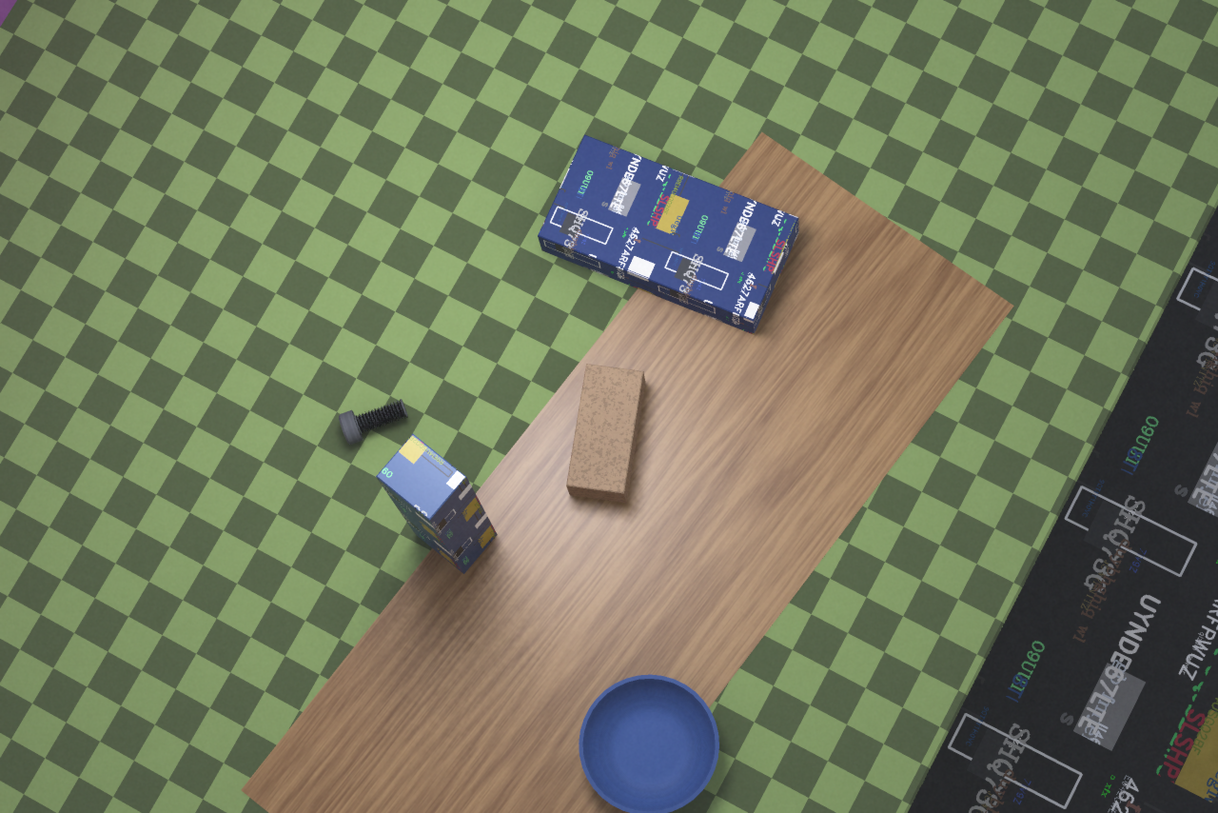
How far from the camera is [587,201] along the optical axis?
192.0 cm

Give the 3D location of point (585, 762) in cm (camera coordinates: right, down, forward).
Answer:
(-1.7, 25.9, 182.2)

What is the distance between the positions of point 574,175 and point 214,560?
0.40 metres

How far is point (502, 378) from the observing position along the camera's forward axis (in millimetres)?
1928

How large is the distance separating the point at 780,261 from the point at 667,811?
424 millimetres

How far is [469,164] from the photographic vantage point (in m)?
1.98

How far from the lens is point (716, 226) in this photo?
1.91 m

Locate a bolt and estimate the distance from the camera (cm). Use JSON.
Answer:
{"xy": [369, 420], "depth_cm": 190.7}

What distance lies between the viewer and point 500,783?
1.85m

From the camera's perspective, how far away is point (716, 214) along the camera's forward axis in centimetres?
191.0

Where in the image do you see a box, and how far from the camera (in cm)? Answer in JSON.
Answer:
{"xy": [606, 433], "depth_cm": 187.6}

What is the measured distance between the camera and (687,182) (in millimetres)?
1919

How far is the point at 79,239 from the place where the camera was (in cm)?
198.1

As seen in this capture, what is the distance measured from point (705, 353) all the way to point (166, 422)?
42.1cm

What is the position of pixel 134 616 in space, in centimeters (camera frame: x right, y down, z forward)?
(-36.1, 16.0, 189.9)

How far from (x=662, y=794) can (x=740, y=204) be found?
17.74 inches
